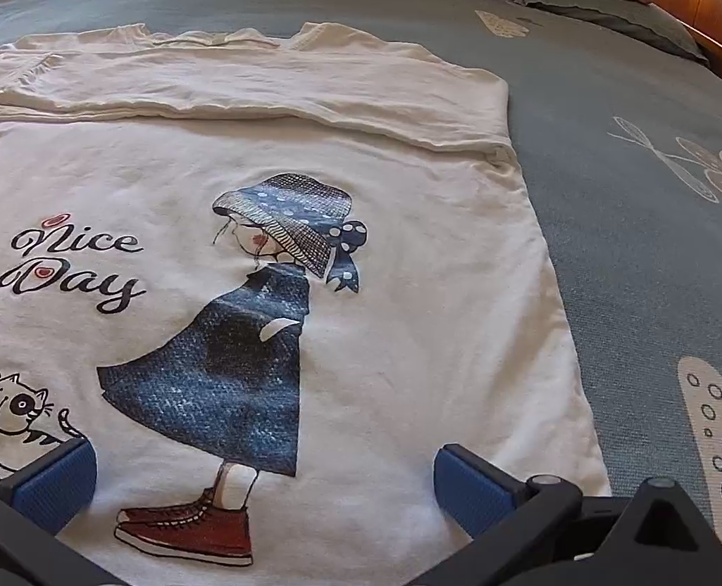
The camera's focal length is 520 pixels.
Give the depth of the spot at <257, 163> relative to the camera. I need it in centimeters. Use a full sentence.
The spot at <257, 163> has a depth from the camera of 26.7 centimeters.
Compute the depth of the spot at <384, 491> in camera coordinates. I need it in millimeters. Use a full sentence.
The camera sees the spot at <384, 491> at a depth of 145 millimeters.
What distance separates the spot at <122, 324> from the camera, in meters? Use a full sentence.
From the viewpoint of this photo, the spot at <122, 324> is 0.173 meters away.
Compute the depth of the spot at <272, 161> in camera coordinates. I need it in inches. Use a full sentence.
In this image, the depth of the spot at <272, 161> is roughly 10.6 inches.
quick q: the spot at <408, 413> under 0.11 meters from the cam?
no
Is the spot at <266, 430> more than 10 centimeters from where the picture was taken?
yes
